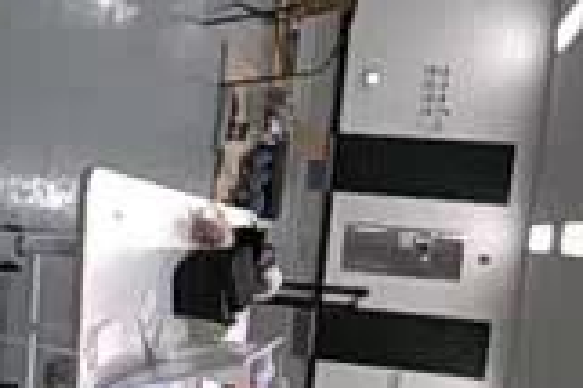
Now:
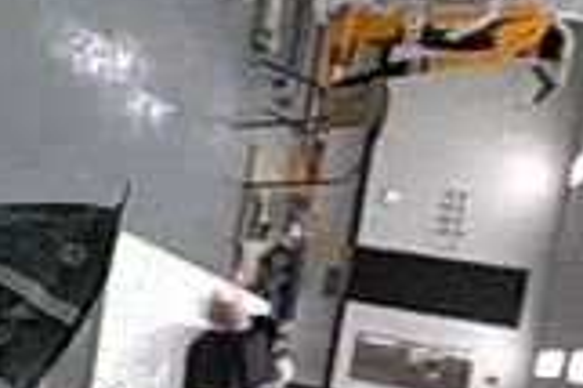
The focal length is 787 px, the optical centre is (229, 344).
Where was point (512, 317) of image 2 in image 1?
[502, 193]
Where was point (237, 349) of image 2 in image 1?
[223, 267]
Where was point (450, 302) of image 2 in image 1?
[439, 183]
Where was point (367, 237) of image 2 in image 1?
[350, 124]
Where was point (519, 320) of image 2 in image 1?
[509, 196]
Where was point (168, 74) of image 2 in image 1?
out of view
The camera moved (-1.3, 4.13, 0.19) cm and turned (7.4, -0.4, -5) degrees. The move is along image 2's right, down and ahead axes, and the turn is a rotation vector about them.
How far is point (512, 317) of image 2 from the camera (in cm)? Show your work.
Match in image 1: (502, 193)
Lens distortion: small
With the camera's turn undone = (502, 193) rotated by (-7.4, 0.4, 5) degrees = (512, 320)
Parallax in y = 320 - 317 = 3 px, too small to triangulate
Estimated depth ≈ 910.1 cm
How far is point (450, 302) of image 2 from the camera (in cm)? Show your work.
Match in image 1: (439, 183)
Lens distortion: small
With the camera's turn undone = (439, 183) rotated by (-7.4, 0.4, 5) degrees = (450, 305)
Parallax in y = 305 - 302 = 3 px, too small to triangulate
Estimated depth ≈ 924.5 cm
